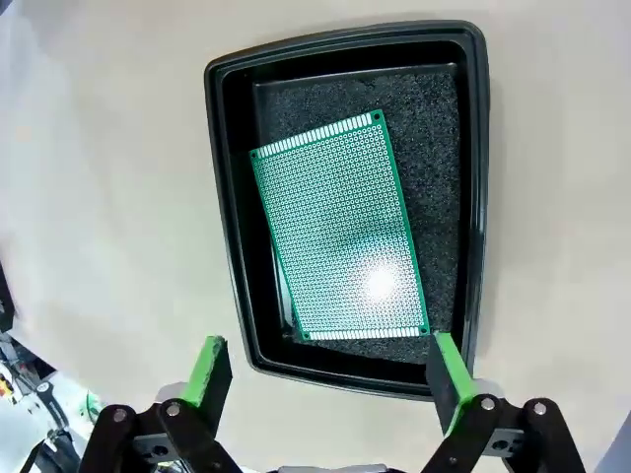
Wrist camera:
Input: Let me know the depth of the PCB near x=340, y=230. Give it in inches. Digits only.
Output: 7.4
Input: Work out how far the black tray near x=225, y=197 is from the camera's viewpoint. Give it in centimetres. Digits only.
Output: 18.7
